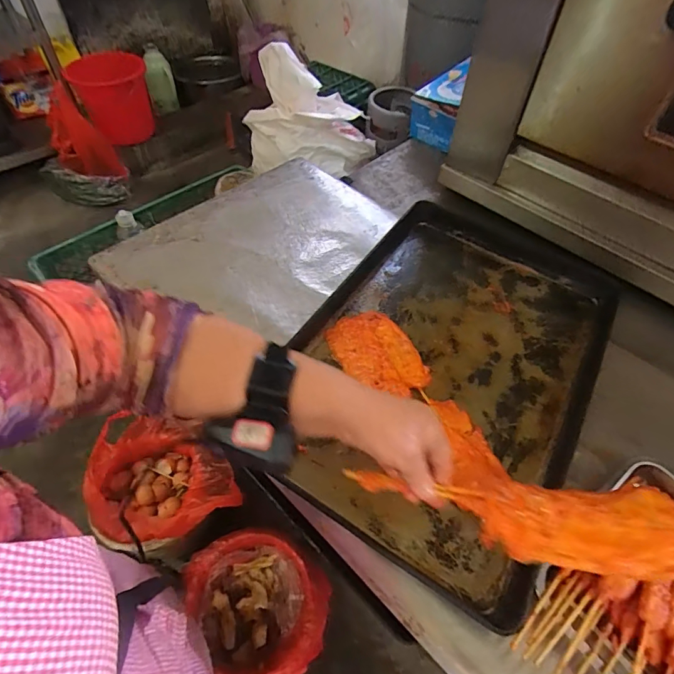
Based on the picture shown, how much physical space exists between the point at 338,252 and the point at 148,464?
2.423ft

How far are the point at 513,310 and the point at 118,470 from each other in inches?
39.19

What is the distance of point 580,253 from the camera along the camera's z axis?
2.901 ft

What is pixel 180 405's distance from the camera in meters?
0.334

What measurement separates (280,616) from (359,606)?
0.996 feet

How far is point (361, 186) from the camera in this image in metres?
1.005

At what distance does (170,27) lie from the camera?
2.138 meters

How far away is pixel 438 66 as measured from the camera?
4.531 feet

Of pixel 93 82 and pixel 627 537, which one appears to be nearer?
pixel 627 537

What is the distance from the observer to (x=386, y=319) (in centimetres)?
70.2

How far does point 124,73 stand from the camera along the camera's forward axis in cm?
168.8

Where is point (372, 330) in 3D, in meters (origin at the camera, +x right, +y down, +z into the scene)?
(0.057, -0.011, 0.678)

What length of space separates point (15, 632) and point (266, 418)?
18.0cm

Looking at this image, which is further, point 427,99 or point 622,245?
point 427,99

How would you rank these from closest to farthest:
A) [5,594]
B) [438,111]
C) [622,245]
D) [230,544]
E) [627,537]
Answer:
[5,594], [627,537], [622,245], [230,544], [438,111]

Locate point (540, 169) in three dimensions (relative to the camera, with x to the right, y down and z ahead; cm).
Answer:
(41.3, -34.0, 83.9)

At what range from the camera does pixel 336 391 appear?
34.8cm

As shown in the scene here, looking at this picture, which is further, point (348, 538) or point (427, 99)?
point (427, 99)

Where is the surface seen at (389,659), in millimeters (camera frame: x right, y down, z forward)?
(128, 781, 1043)

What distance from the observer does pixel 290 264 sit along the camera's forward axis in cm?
78.9

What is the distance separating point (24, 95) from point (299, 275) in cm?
196.3

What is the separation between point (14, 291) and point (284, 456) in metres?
0.203

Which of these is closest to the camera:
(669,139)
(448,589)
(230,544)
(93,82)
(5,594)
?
(5,594)
